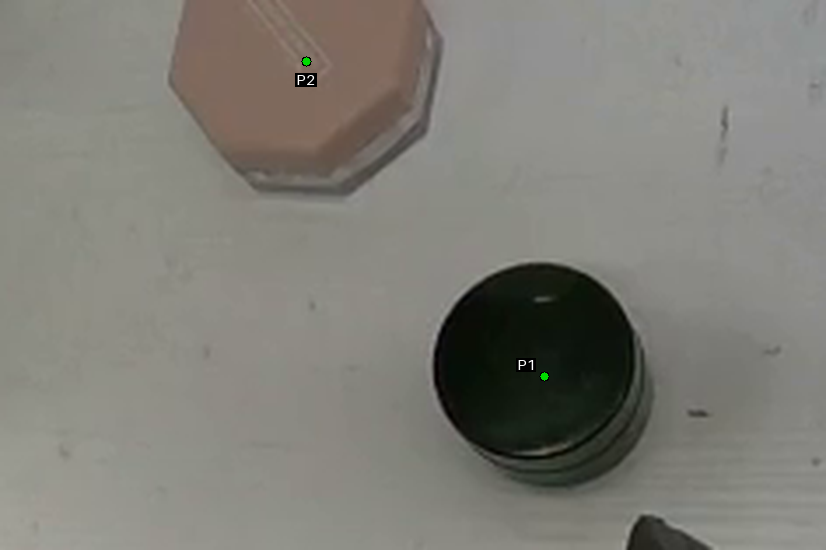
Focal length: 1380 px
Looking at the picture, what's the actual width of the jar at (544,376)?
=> Approx. 51 mm.
